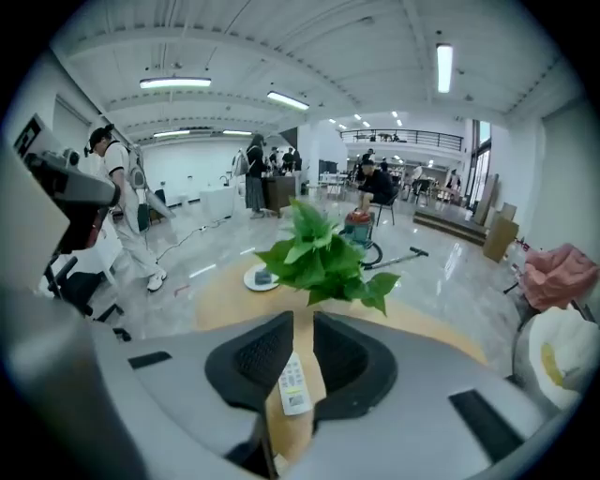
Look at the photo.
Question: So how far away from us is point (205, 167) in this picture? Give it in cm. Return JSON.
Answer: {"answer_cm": 471}

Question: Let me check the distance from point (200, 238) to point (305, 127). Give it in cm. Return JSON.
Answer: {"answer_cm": 476}

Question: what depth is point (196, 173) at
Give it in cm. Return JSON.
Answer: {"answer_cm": 457}

